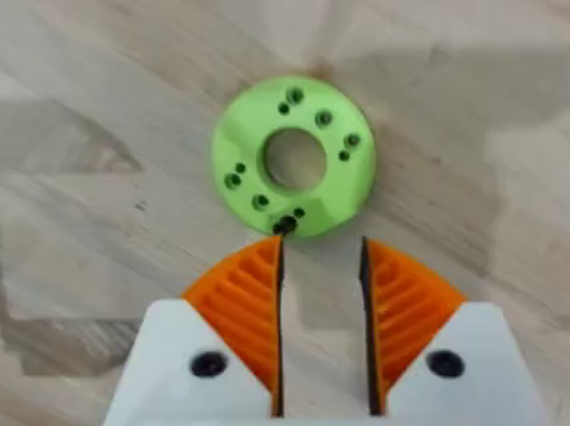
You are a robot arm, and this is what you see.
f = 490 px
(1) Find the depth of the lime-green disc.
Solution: 25.0 cm
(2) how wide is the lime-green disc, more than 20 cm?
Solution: no
